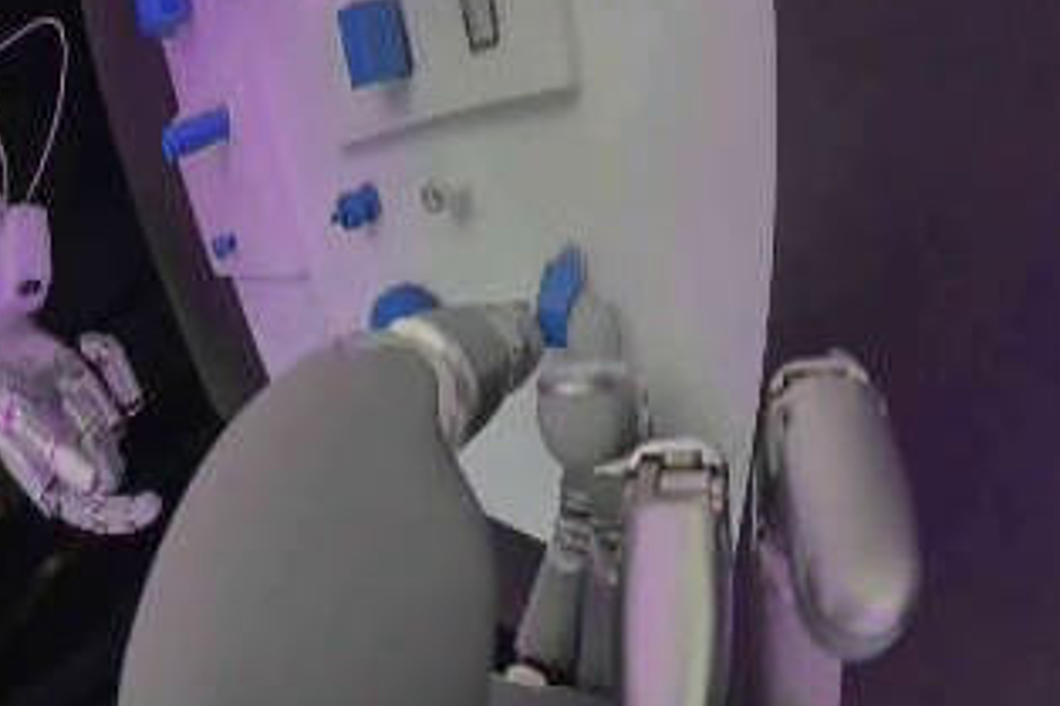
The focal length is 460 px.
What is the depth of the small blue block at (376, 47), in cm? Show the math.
Physical size ≈ 2.3 cm
Edge pixels: (365, 0), (384, 82)
Size in pixels = √((384 - 365)² + (82 - 0)²) = 84 px
Depth = focal length × physical size / size in pixels = 460 × 2.3 / 84 = 12.6 cm
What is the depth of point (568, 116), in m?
0.120
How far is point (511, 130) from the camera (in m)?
0.133
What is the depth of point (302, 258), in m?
0.242
